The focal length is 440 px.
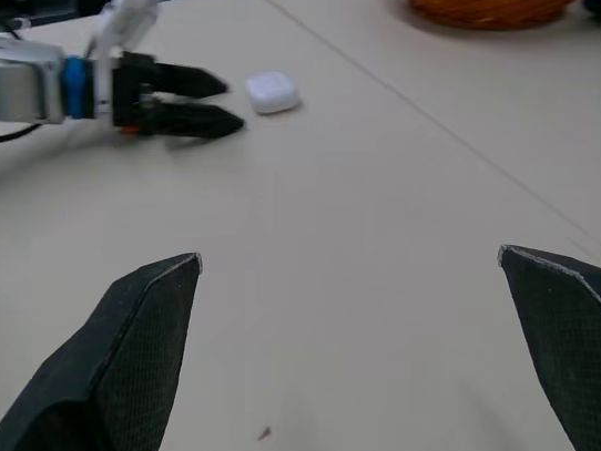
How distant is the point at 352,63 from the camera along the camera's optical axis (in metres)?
0.470

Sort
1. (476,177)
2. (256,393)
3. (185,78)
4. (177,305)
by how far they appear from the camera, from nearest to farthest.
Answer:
(177,305), (256,393), (476,177), (185,78)

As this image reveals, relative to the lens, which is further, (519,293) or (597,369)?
(519,293)

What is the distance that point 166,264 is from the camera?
90mm

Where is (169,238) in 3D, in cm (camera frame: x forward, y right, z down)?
(29.7, -8.9, 0.9)

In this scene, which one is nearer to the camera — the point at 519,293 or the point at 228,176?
the point at 519,293

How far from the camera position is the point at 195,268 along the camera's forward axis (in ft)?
0.333

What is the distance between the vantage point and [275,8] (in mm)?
612

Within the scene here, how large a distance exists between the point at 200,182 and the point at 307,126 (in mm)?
111

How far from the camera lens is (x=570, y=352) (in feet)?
0.244

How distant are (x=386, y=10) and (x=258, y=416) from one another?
54.7cm

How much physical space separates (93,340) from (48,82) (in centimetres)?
35.3

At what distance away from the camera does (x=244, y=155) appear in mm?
362

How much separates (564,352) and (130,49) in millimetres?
389

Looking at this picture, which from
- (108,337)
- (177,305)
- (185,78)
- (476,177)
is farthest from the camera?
(185,78)

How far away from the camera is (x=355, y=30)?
53.3 centimetres

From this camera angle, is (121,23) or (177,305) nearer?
(177,305)

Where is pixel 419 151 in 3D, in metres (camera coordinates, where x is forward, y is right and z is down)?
(0.348, 0.097, -0.061)

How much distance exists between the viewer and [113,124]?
36.9 cm

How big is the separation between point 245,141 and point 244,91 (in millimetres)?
90

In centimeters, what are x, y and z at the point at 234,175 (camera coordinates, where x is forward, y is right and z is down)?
(34.3, -5.2, -4.0)

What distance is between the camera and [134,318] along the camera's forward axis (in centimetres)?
6.9

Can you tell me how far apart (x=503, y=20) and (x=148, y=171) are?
0.430m
